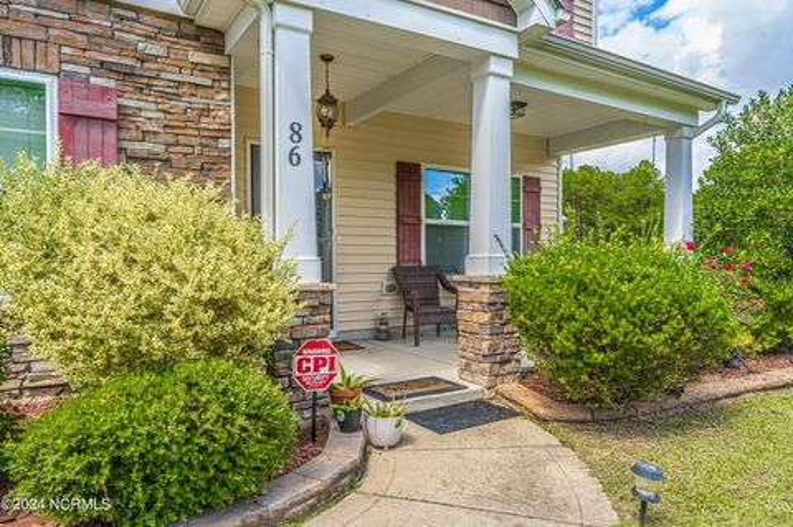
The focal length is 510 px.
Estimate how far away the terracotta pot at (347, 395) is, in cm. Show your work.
Endpoints: (329, 393), (361, 393)
Actual span ~ 18.7 cm
Span in the image = 361 - 329 = 32 px
Distance from the camera = focal length * actual span / span in the image = 510 * 18.7 / 32 = 298.0 cm
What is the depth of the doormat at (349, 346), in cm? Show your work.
Endpoints: (337, 349), (364, 346)
Actual span ~ 29.6 cm
Span in the image = sqrt((364 - 337)**2 + (349 - 346)**2) = 27 px
Distance from the camera = focal length * actual span / span in the image = 510 * 29.6 / 27 = 559.1 cm
